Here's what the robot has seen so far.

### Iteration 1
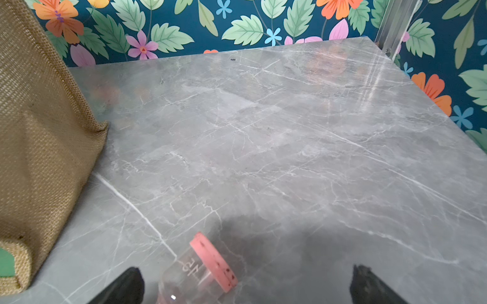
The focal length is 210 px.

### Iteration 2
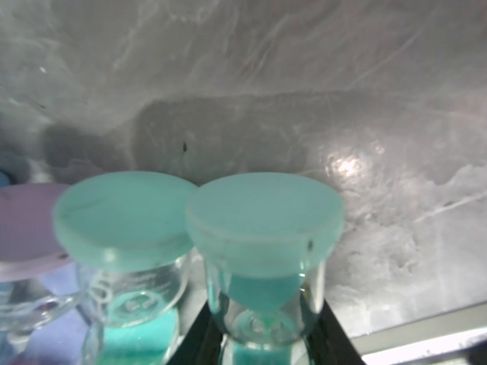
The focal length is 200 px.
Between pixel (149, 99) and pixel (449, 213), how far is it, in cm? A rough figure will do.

Best guess: 13 cm.

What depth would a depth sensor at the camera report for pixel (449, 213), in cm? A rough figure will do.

Roughly 8 cm from the viewpoint.

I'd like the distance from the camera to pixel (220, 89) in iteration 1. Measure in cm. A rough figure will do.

The camera is 33 cm from pixel (220, 89) in iteration 1.

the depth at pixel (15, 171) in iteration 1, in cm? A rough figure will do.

It's about 15 cm away.

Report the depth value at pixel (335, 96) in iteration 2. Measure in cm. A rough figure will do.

7 cm, roughly.

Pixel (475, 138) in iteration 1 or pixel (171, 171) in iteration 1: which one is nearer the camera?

Pixel (171, 171) in iteration 1 sits closer.

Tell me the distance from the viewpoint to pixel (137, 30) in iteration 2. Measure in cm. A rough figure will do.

Roughly 8 cm.

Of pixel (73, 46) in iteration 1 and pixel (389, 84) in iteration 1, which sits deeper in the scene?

Pixel (73, 46) in iteration 1, it's more distant.

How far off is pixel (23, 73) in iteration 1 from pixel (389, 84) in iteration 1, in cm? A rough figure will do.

My estimate is 42 cm.

